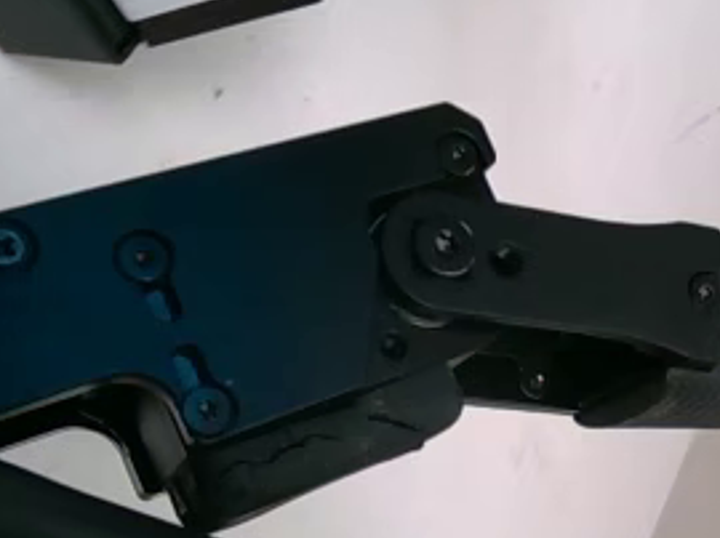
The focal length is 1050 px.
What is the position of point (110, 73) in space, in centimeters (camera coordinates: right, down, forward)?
(-6.0, -4.7, 27.6)

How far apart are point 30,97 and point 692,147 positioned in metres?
0.46

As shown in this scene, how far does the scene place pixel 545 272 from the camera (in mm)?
91

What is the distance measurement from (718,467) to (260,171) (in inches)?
31.89

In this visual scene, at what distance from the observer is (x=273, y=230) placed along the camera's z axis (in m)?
0.09

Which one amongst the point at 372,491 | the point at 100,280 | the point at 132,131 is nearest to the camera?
the point at 100,280

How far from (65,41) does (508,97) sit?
0.778 feet

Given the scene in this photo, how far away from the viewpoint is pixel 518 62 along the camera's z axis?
436mm

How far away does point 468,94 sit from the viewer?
408mm

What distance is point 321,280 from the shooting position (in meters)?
0.09

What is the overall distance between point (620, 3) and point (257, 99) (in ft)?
0.82

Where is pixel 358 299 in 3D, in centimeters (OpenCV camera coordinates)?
(0.0, 0.3, 8.7)

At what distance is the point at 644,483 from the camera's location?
0.71 meters

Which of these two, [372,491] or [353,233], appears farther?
[372,491]

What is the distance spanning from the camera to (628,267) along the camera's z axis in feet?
0.31

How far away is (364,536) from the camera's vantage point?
1.345 feet

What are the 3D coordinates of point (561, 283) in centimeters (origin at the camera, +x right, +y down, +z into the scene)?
(1.8, 0.1, 9.1)

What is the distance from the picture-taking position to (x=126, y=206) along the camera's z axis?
0.08 m

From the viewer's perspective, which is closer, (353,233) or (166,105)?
(353,233)

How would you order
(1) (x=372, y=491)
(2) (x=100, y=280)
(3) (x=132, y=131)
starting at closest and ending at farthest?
(2) (x=100, y=280)
(3) (x=132, y=131)
(1) (x=372, y=491)

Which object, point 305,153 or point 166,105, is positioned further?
point 166,105

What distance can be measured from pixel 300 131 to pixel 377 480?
14.7 cm
